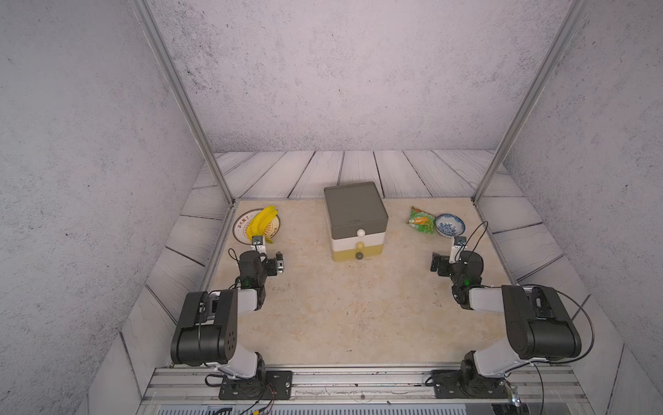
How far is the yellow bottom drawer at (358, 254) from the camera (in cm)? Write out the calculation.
Opposite edges: (333, 257), (382, 250)
Actual span ≈ 19.5 cm
Span in the image = √((382 − 333)² + (257 − 250)²) = 49 px
Focal length ≈ 260 px
Distance from the camera = focal length × actual span / span in the image = 260 × 19.5 / 49 = 103.5 cm
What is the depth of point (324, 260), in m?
1.02
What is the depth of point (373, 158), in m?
1.11
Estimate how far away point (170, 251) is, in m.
0.84
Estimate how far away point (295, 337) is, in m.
0.84
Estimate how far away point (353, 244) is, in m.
0.94
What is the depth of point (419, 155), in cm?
109.8
